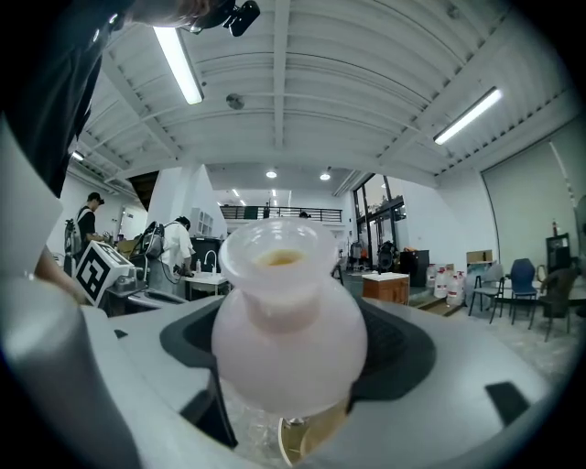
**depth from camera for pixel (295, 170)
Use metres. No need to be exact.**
6.94 metres

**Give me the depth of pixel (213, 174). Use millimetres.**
7123 millimetres

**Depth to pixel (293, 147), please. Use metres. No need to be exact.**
2.05 metres

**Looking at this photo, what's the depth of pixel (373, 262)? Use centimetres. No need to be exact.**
550 centimetres

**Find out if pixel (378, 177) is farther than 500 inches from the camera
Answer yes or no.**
No

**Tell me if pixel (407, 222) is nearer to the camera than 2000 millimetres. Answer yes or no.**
No

